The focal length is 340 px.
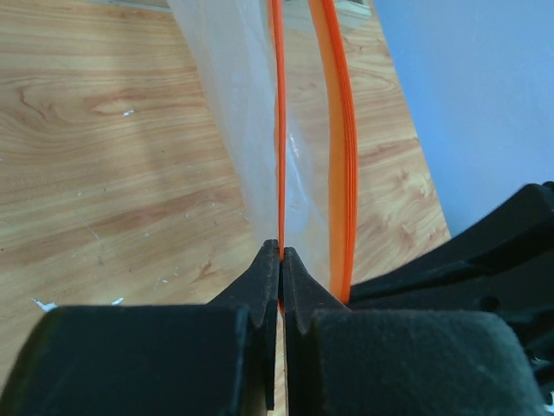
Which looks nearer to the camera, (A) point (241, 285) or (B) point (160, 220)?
(A) point (241, 285)

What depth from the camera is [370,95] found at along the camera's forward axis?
0.55 meters

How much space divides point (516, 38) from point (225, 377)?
70.5cm

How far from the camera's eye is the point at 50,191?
0.23 metres

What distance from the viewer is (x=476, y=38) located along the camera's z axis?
57.9 centimetres

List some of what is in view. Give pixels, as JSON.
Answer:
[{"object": "zipper", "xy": [280, 130]}]

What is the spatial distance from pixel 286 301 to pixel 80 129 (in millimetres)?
240

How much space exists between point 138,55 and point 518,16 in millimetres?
586

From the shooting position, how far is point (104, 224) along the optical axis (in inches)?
9.87

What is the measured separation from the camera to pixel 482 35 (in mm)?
573

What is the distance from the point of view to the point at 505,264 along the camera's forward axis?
15.0cm

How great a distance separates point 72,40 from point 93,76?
30 millimetres

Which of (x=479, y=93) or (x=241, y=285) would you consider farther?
(x=479, y=93)

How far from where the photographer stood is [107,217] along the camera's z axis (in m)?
0.25

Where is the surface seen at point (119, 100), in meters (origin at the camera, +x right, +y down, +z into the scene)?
(-0.134, -0.091, 0.276)

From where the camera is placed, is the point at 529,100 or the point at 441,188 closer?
the point at 529,100

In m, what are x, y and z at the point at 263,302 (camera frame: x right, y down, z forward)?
(-0.005, 0.023, 0.084)

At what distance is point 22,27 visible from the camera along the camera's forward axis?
0.24 metres
